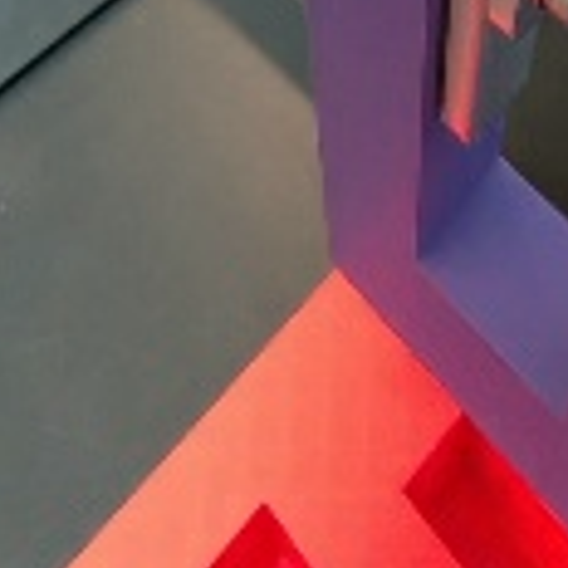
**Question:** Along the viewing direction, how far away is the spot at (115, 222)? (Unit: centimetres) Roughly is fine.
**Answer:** Depth: 38 cm.

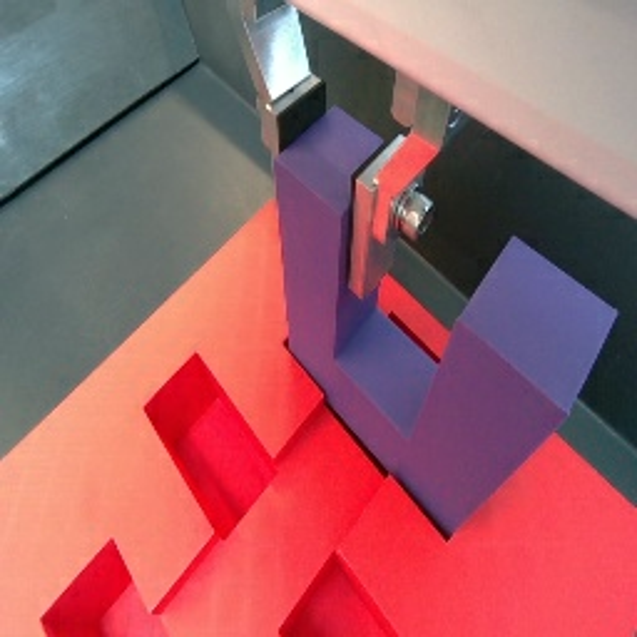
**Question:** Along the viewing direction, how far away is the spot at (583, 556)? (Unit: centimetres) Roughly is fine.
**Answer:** Depth: 16 cm.

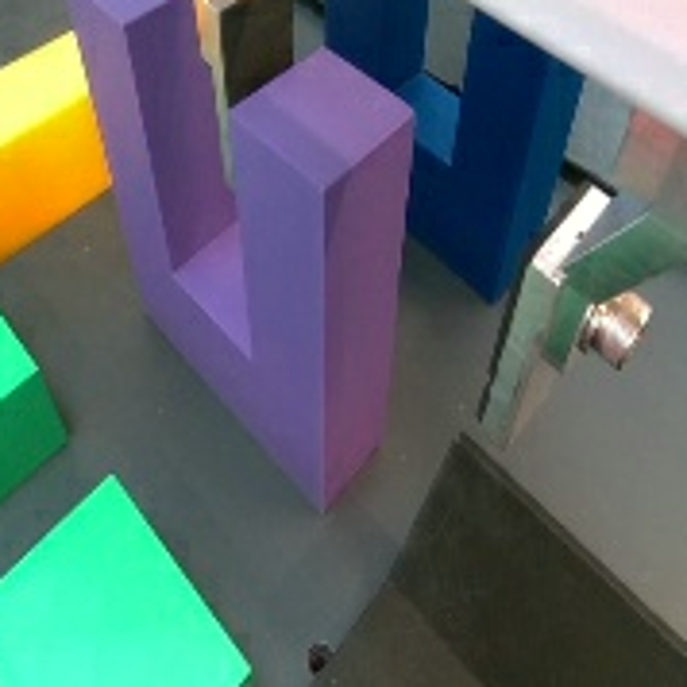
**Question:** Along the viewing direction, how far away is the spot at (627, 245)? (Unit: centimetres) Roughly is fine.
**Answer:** Depth: 10 cm.

